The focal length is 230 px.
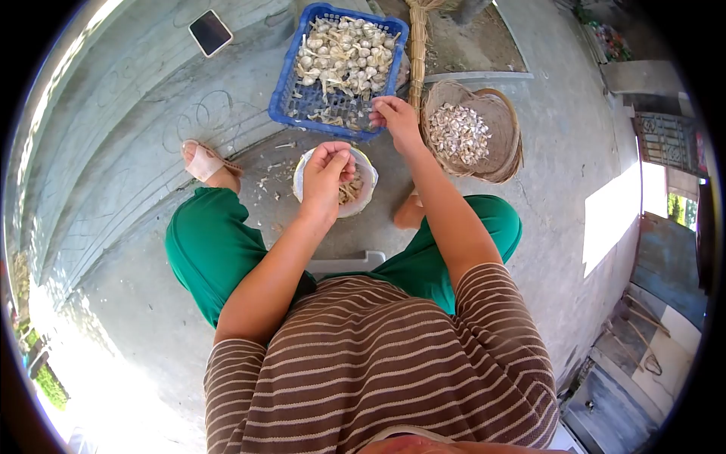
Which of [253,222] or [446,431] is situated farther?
[253,222]

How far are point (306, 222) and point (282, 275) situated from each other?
7.9 centimetres

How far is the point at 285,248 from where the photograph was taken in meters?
0.303

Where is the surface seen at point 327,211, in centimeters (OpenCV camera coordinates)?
(-4.1, -3.4, 31.3)

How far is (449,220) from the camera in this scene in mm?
362

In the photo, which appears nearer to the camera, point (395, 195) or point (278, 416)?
point (278, 416)

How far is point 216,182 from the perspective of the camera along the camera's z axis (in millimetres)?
564

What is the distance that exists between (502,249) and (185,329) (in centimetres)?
134.8

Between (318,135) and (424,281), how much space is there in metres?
0.591

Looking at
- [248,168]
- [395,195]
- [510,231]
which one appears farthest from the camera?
[395,195]

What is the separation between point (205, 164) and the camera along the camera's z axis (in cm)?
51.7

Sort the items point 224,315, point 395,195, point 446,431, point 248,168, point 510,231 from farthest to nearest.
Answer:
1. point 395,195
2. point 248,168
3. point 510,231
4. point 224,315
5. point 446,431

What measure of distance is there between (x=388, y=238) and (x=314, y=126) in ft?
1.668

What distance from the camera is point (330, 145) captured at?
1.097 ft

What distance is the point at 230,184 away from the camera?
58.5 centimetres

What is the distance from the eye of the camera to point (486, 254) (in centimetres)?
32.5

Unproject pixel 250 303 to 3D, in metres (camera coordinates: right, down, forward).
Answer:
(-0.146, 0.090, 0.284)

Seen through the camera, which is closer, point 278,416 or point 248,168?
point 278,416

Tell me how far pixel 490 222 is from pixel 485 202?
1.63 inches

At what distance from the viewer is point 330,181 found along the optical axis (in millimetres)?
306

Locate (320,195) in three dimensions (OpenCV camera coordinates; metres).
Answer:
(-0.049, -0.055, 0.303)

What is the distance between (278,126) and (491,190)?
882mm

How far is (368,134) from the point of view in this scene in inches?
19.34
